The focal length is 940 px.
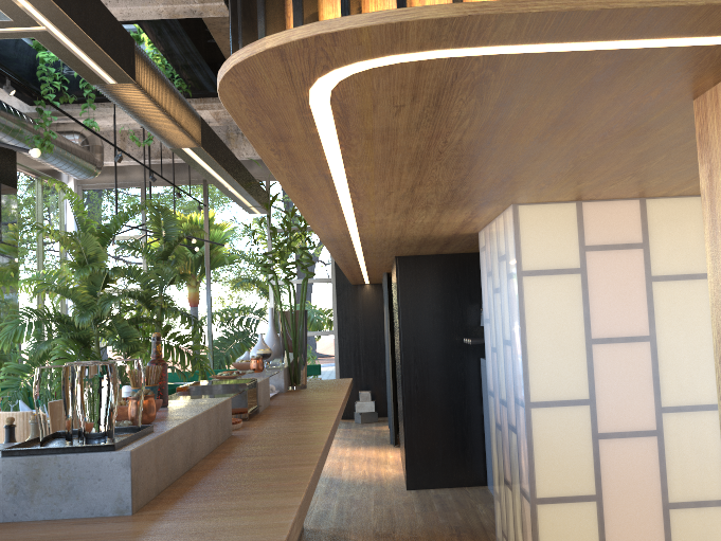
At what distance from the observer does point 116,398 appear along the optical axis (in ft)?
7.84

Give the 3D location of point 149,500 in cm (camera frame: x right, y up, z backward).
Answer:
(-54, -59, -246)

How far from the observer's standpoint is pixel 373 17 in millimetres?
1726

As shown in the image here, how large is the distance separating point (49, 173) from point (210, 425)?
11.3 m

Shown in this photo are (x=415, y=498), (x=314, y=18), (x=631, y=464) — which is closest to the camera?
(x=314, y=18)

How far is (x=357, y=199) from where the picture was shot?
4.25 m

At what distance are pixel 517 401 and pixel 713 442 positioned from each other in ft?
3.22

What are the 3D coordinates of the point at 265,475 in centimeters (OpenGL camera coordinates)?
(-27, -59, -276)

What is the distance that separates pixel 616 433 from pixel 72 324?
789 centimetres

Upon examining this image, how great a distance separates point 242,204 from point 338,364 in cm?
828

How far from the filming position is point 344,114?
248 cm

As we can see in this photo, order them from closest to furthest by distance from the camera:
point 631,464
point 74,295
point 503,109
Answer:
point 503,109 → point 631,464 → point 74,295

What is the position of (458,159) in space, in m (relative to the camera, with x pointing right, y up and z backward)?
(0.35, 0.39, -3.27)

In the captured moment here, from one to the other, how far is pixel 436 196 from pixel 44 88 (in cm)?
698

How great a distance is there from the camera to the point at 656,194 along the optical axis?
4577mm

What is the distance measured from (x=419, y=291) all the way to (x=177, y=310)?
3.96 metres

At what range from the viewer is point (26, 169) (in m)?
13.0

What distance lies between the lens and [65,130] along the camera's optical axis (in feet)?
42.3

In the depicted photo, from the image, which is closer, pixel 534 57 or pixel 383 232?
pixel 534 57

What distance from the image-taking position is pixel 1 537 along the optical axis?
213 cm

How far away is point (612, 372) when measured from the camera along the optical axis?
15.3 ft

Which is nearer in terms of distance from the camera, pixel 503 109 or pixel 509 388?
pixel 503 109

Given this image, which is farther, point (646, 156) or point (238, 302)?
point (238, 302)
